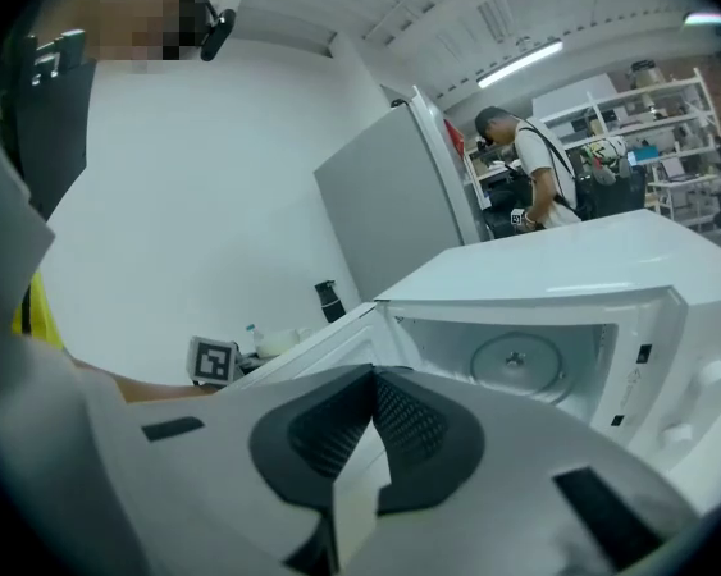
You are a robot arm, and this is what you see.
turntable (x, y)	x=515, y=361
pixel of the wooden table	No wooden table in view.
